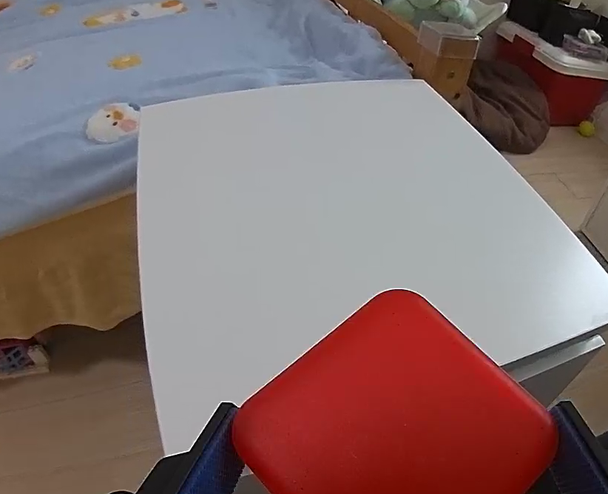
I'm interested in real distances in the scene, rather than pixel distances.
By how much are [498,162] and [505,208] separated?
7.5 cm

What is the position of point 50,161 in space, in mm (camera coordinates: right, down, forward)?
(-333, -116, 520)

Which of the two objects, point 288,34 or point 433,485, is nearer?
point 433,485

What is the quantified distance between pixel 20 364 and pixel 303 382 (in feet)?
2.863

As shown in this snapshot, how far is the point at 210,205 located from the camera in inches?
13.82

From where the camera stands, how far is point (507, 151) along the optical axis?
1.358 metres

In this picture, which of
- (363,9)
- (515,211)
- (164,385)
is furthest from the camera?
(363,9)

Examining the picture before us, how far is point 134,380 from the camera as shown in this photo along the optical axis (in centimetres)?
76.7

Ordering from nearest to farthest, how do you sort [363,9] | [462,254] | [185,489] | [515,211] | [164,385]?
[185,489] → [164,385] → [462,254] → [515,211] → [363,9]

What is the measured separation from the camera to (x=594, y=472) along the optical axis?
0.226 feet

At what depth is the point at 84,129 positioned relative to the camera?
55.0 cm

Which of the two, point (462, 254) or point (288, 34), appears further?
point (288, 34)

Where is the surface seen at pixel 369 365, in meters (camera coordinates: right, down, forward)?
(0.015, 0.028, 0.103)

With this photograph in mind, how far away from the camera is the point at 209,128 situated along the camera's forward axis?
43.5 centimetres

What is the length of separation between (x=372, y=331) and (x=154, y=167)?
33.1 cm

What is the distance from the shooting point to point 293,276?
0.302 metres

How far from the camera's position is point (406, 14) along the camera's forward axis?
1.147 meters

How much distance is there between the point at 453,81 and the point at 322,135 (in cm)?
26.4

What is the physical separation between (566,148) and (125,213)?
1485 millimetres

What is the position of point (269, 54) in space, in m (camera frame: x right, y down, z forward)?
(-0.072, -0.339, 0.756)

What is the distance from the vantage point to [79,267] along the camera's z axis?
588 mm

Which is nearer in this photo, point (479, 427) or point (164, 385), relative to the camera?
point (479, 427)

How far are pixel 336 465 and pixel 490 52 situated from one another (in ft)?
6.146
